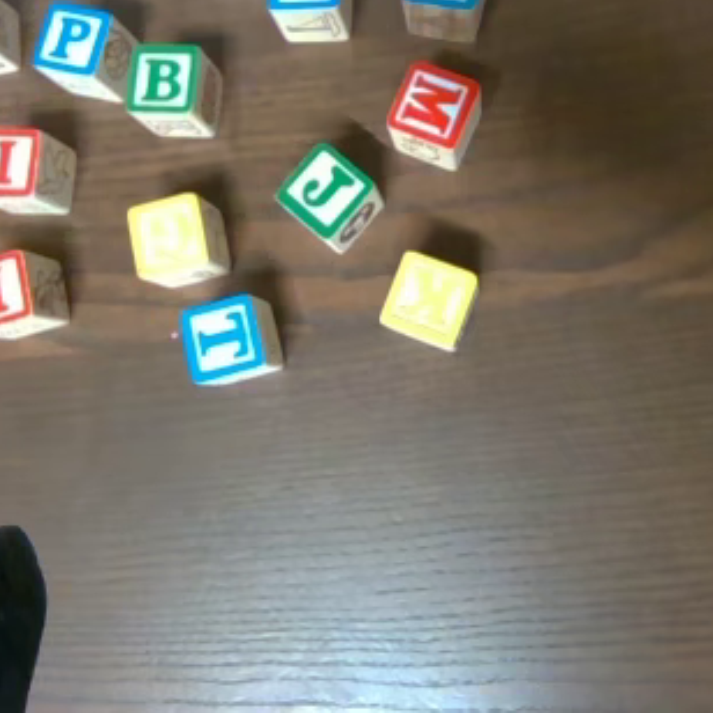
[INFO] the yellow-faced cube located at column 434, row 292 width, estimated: 1.3 inches
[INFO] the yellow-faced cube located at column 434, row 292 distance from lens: 11.3 inches
